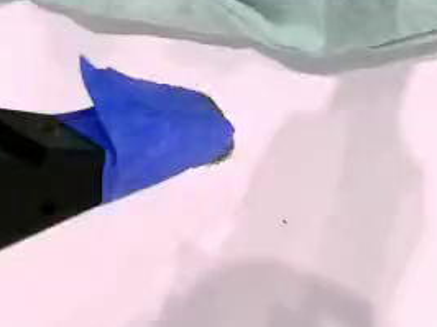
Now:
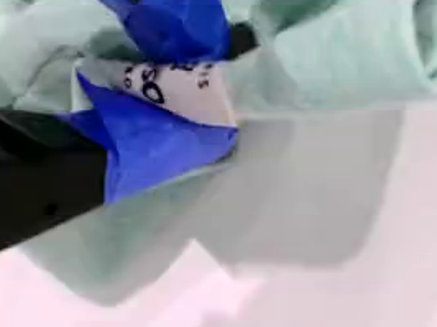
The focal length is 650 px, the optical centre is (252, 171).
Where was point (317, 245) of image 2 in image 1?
[395, 43]
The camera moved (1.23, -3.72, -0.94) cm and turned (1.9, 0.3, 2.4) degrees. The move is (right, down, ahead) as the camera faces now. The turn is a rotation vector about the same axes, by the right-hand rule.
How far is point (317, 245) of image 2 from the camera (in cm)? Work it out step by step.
Same point in image 1: (395, 43)
Lens distortion: small
With the camera's turn undone = (395, 43) rotated by (-1.9, -0.3, -2.4) degrees = (386, 60)
Shift in y = 60 − 245 = -185 px
Pixels from centre = 60 − 171 = -111 px
Depth = (focal length × move down − pixels from centre × move ahead) / shift = (650 × (-3.72) − (-111) × (-0.94)) / (-185) = (-2418 − 104.34) / (-185) = -2522.34 / (-185) = 13.6 cm
